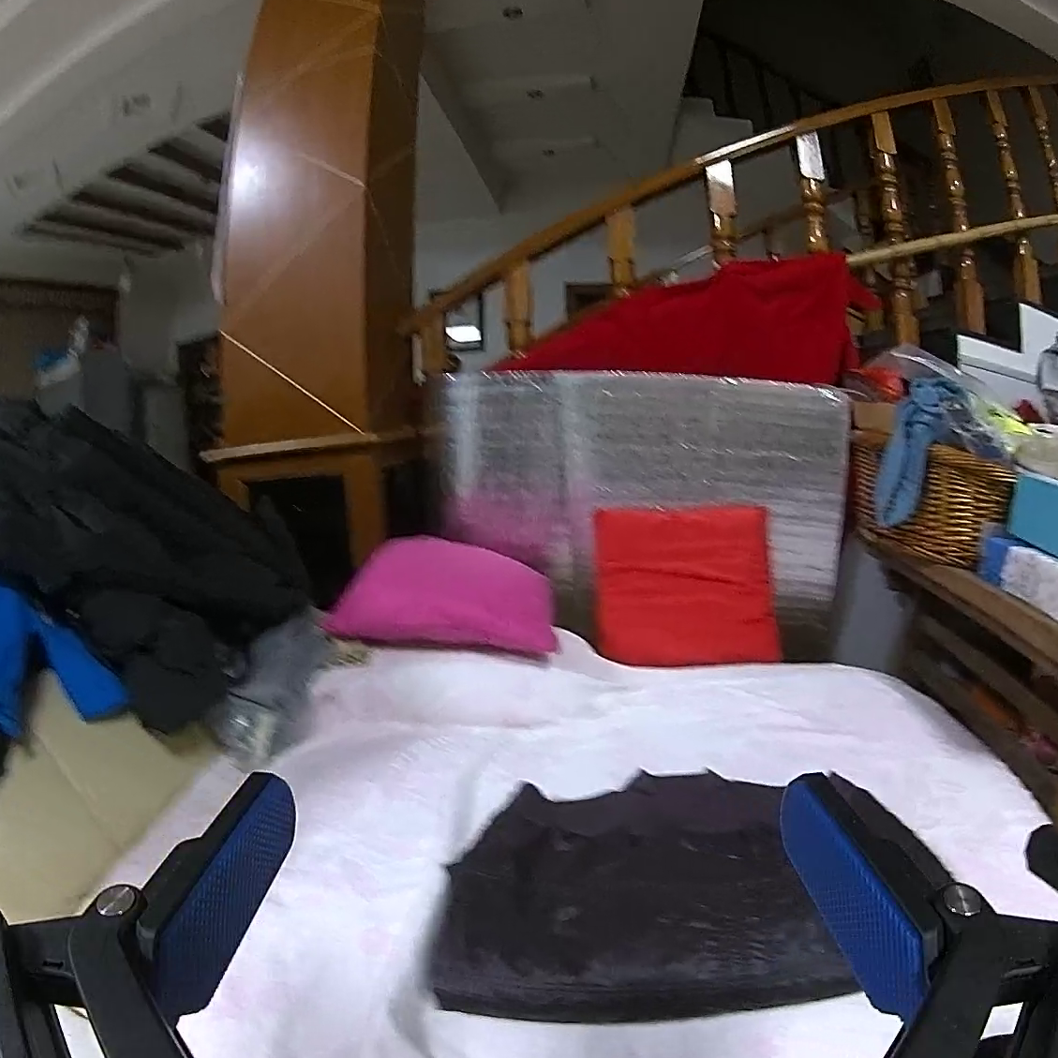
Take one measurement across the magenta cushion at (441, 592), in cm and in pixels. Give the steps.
True span ≈ 36.0 cm
Edges: (350, 585), (552, 601)
Apparent span = √((552 - 350)² + (601 - 585)²) = 203 px
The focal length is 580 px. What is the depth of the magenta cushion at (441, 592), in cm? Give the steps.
Depth = focal length × true span / apparent span = 580 × 36.0 / 203 = 102.9 cm
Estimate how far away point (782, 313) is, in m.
1.082
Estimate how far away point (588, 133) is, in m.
2.776
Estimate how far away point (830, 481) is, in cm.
116.6
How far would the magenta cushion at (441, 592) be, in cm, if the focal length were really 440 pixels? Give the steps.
Depth = focal length × true span / apparent span = 440 × 36.0 / 203 = 78.0 cm
